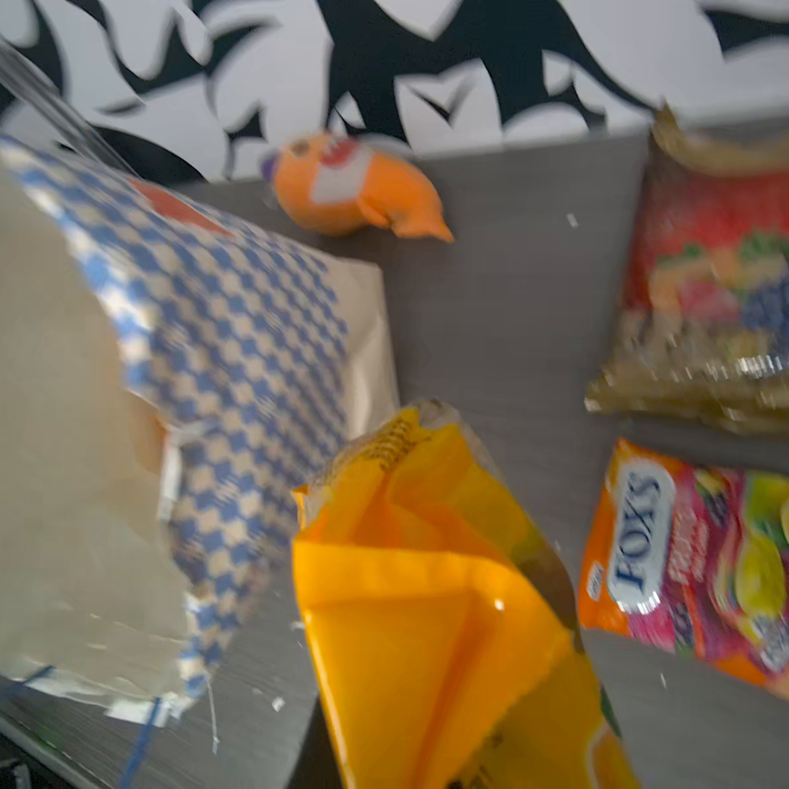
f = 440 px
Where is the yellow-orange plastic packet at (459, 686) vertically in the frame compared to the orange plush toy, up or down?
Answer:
down
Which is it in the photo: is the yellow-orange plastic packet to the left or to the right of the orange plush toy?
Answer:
right
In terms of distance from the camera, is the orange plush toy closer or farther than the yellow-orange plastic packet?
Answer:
farther
